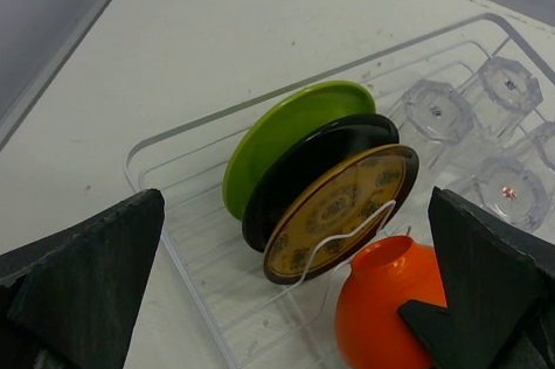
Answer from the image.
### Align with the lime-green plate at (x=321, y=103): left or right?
Right

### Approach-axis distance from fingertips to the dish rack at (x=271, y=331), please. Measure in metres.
About 0.057 m

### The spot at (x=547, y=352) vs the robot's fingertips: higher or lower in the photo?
Lower

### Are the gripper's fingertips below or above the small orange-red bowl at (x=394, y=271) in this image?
Above

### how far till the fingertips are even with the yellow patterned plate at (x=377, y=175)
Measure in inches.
About 5.4 in

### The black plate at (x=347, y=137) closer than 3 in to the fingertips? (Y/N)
N

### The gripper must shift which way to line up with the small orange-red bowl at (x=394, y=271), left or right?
Right

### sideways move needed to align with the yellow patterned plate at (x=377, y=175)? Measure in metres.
Right 0.056 m

